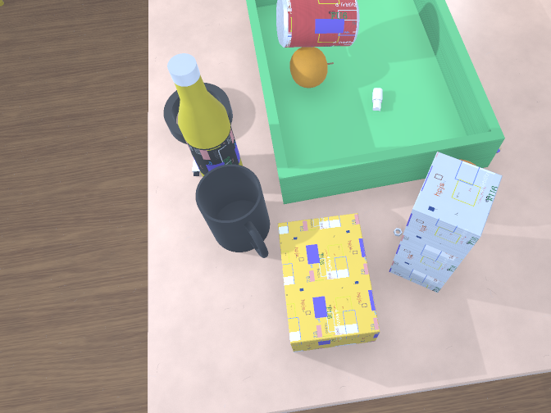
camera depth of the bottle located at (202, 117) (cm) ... 56.3
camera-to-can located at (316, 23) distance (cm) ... 68.2
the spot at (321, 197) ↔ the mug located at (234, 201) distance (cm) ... 12.3
